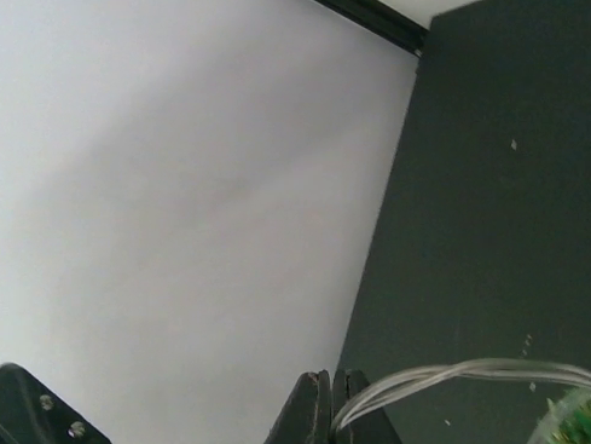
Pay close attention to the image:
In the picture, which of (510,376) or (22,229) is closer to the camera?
(510,376)

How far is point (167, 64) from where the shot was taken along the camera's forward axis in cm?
54.9

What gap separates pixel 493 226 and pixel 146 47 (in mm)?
421

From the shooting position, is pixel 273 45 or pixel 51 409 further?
pixel 273 45

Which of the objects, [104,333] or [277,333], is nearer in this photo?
[104,333]

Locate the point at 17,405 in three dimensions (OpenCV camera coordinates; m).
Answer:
(-0.120, 0.079, 0.207)

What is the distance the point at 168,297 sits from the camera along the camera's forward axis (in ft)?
1.915

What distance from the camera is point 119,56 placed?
52.6 centimetres

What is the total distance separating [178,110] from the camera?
1.841 ft

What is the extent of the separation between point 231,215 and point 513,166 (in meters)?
0.334

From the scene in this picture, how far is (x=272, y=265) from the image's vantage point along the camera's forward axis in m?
0.640

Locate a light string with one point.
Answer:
[468, 372]

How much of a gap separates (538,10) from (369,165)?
11.40 inches

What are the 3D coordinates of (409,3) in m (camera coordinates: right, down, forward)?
(0.150, -0.288, 0.619)

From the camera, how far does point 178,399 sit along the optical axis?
1.987 feet

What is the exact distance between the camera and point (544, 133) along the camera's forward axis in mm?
432

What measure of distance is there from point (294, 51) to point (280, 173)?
6.21 inches

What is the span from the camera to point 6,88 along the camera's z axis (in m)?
0.486
